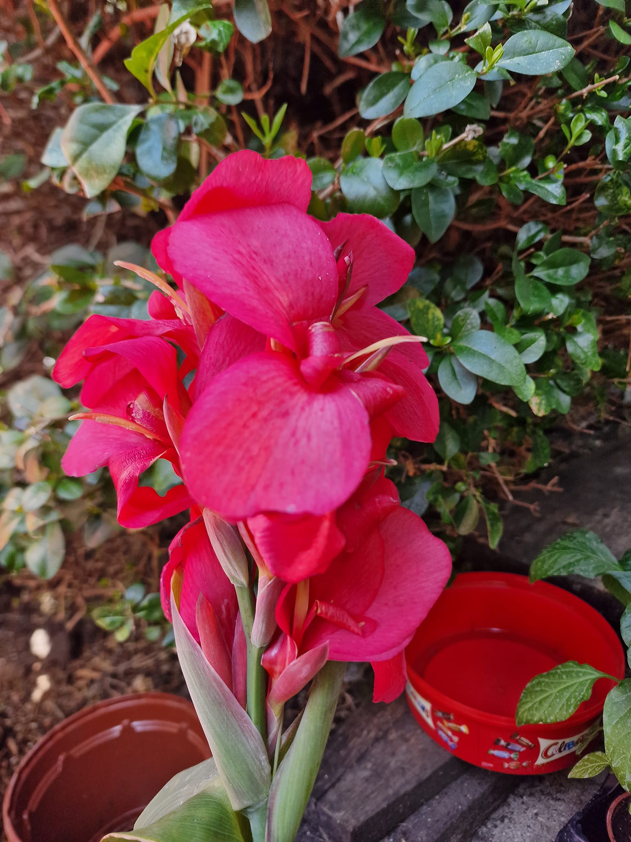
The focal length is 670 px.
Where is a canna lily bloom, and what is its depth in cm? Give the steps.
Position in the image: (291, 343)
Endpoints: (268, 161), (311, 512)
Size in the image = √((311 − 268)² + (512 − 161)²) = 354 px
Physical size ≈ 12.2 cm
Depth = focal length × physical size ÷ size in the image = 670 × 12.2 ÷ 354 = 23.1 cm
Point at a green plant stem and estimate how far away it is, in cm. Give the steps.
Position in the image: (253, 662)
Endpoints: (245, 587), (263, 742)
Size in the image = √((263 − 245)² + (742 − 587)²) = 156 px
Physical size ≈ 6.7 cm
Depth = focal length × physical size ÷ size in the image = 670 × 6.7 ÷ 156 = 28.8 cm
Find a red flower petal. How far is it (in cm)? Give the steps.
Position in the image: (272, 441)
Endpoints: (180, 443), (370, 441)
Size in the image = √((370 − 180)² + (443 − 441)²) = 190 px
Physical size ≈ 5.8 cm
Depth = focal length × physical size ÷ size in the image = 670 × 5.8 ÷ 190 = 20.5 cm
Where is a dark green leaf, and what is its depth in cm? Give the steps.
Position in the image: (557, 693)
Endpoints: (515, 718), (598, 669)
Size in the image = √((598 − 515)² + (718 − 669)²) = 96 px
Physical size ≈ 6.0 cm
Depth = focal length × physical size ÷ size in the image = 670 × 6.0 ÷ 96 = 41.9 cm
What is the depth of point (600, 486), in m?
0.741
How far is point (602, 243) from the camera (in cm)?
48.6
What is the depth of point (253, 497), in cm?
20.0
